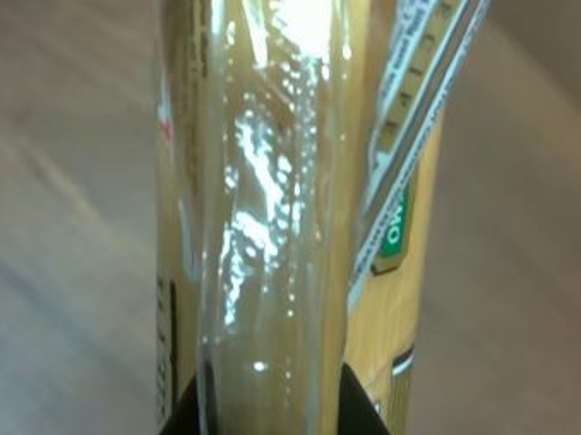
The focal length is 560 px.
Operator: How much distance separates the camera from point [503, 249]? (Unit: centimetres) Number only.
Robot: 49.3
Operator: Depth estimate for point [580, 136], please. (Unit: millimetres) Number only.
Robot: 529
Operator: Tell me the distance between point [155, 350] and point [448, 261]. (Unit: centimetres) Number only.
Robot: 25.0
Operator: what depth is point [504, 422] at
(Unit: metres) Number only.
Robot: 0.471
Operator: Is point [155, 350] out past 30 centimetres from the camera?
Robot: Yes
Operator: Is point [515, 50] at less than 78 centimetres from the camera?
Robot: Yes
